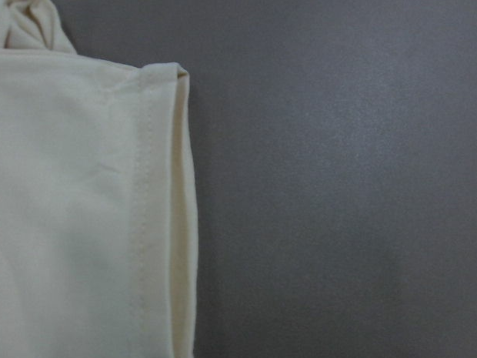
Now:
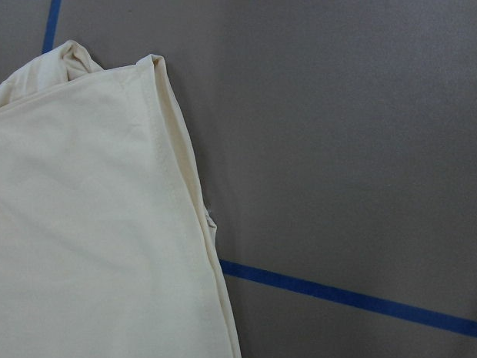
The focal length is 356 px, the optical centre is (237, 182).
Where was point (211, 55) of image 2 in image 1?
[265, 102]
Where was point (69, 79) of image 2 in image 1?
[8, 45]
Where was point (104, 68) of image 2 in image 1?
[78, 52]
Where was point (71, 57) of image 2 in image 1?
[25, 11]
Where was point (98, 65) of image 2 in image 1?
[69, 42]
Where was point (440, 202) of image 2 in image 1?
out of view
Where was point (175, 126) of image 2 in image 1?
[181, 194]
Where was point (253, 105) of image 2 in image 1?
[309, 199]
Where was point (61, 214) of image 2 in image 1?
out of view
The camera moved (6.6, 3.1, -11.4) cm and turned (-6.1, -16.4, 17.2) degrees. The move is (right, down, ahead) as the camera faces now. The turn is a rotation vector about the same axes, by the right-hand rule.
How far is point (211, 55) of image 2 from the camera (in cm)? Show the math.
Same point in image 1: (265, 102)
Lens distortion: small
Corrected for the turn = (265, 102) rotated by (6.1, 16.4, -17.2) degrees = (340, 34)
Shift in x = 340 − 211 = 129 px
Pixels from centre = 340 − 237 = 103 px
Depth = (focal length × move right − pixels from centre × move ahead) ÷ shift = (356 × 6.6 − 103 × (-11.4)) ÷ 129 = (2349.6 − (-1174.2)) ÷ 129 = 3523.8 ÷ 129 = 27.3 cm
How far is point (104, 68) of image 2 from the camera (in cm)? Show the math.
Same point in image 1: (78, 52)
Lens distortion: small
Corrected for the turn = (78, 52) rotated by (6.1, 16.4, -17.2) degrees = (150, 58)
Shift in x = 150 − 104 = 46 px
Pixels from centre = 150 − 237 = -87 px
Depth = (focal length × move right − pixels from centre × move ahead) ÷ shift = (356 × 6.6 − (-87) × (-11.4)) ÷ 46 = (2349.6 − 991.8) ÷ 46 = 1357.8 ÷ 46 = 29.5 cm
